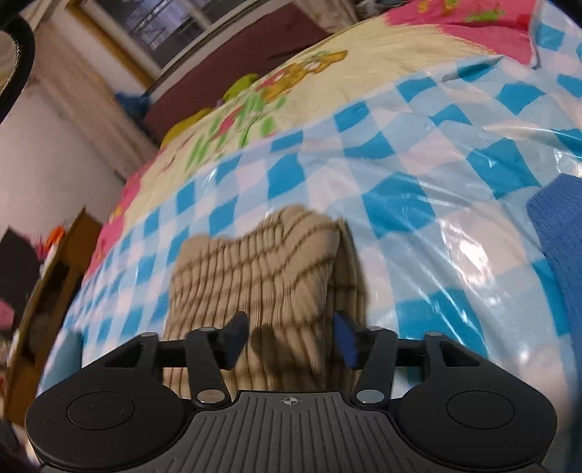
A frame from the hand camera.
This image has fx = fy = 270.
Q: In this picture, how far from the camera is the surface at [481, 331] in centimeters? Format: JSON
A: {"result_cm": 12.7}
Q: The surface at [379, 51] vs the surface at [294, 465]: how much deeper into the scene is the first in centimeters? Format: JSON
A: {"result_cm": 41.3}
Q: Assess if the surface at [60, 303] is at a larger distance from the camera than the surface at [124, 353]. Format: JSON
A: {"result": true}
